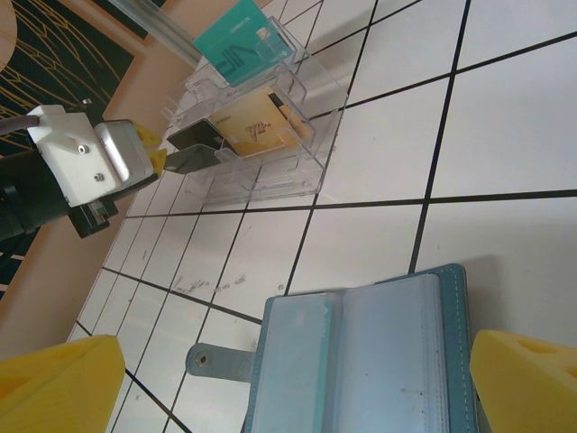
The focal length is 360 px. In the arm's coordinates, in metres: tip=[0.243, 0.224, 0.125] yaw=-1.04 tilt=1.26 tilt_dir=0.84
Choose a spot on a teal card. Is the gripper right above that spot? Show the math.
Teal card: at (235, 40)
Going straight down, the gripper lands at: (455, 404)
Error right in the image: about -0.059 m
Error up in the image: about 0.268 m
Image right, in the arm's axes = (cos(yaw), sin(yaw)) = (cos(-1.04), sin(-1.04)) = (0.506, -0.862)
Image up, in the arm's axes = (-sin(yaw), cos(yaw)) = (0.862, 0.506)
Move = error right * image right + error up * image up = -0.059 * (0.506, -0.862) + 0.268 * (0.862, 0.506) = (0.201, 0.186) m
Target = tip + move = (0.243, 0.224) + (0.201, 0.186) = (0.444, 0.410) m
Distance to move = sqrt(0.201^2 + 0.186^2) = 0.274 m
Lined up (within 0.02 m)? 0.274 >= 0.02, so no
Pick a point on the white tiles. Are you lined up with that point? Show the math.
White tiles: at (505, 117)
Going straight down, the gripper lands at: (455, 404)
Error right in the image: about 0.070 m
Error up in the image: about 0.143 m
Image right, in the arm's axes = (cos(yaw), sin(yaw)) = (cos(-1.04), sin(-1.04)) = (0.506, -0.862)
Image up, in the arm's axes = (-sin(yaw), cos(yaw)) = (0.862, 0.506)
Move = error right * image right + error up * image up = 0.070 * (0.506, -0.862) + 0.143 * (0.862, 0.506) = (0.159, 0.012) m
Target = tip + move = (0.243, 0.224) + (0.159, 0.012) = (0.402, 0.236) m
Distance to move = sqrt(0.159^2 + 0.012^2) = 0.159 m
Lined up (within 0.02 m)? 0.159 >= 0.02, so no
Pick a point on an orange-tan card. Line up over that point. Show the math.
Orange-tan card: at (256, 126)
Going straight down, the gripper lands at: (455, 404)
Error right in the image: about -0.083 m
Error up in the image: about 0.219 m
Image right, in the arm's axes = (cos(yaw), sin(yaw)) = (cos(-1.04), sin(-1.04)) = (0.506, -0.862)
Image up, in the arm's axes = (-sin(yaw), cos(yaw)) = (0.862, 0.506)
Move = error right * image right + error up * image up = -0.083 * (0.506, -0.862) + 0.219 * (0.862, 0.506) = (0.147, 0.182) m
Target = tip + move = (0.243, 0.224) + (0.147, 0.182) = (0.390, 0.406) m
Distance to move = sqrt(0.147^2 + 0.182^2) = 0.234 m
Lined up before the move (within 0.02 m)? 0.234 >= 0.02, so no
